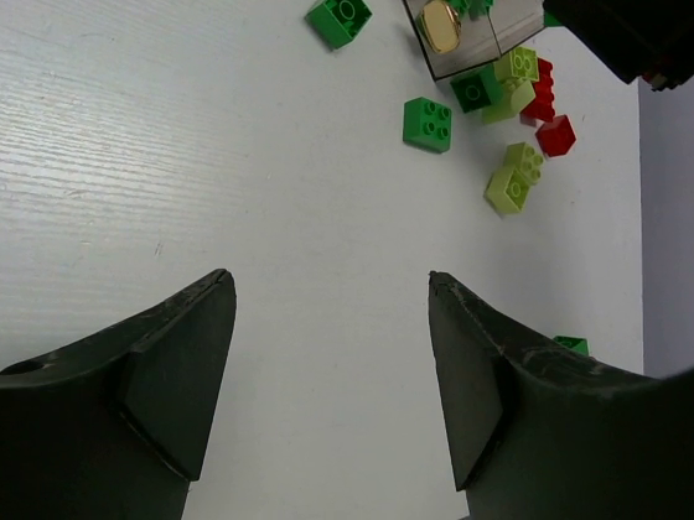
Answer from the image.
Prompt: To slide the small green lego at x=338, y=17 away from the dark green lego at x=476, y=89, which way do I push it, right or left, from the camera's view?
Response: Left.

Prompt: If I put my fingers on the right side of the small green lego at x=338, y=17, from the camera's view, are they between the small green lego at x=338, y=17 and the lime rounded brick at x=507, y=191?
Response: Yes.

Prompt: If you index the photo as a matrix with rows counted from the top, does the lime rounded brick at x=507, y=191 sit in an earlier row than the dark green lego at x=476, y=89?
Response: No.

Prompt: The lime rounded brick at x=507, y=191 would fall on which page of a book spread, right or left, if the image is printed mirrored?
Response: Left.

Prompt: Relative to the dark green lego at x=476, y=89, is steering to the right a move away from or toward it?
Response: Toward.

Prompt: If a loop walks image rows from top to bottom, which of the lime rounded brick at x=507, y=191 or the dark green lego at x=476, y=89 does it hit last?
Response: The lime rounded brick.

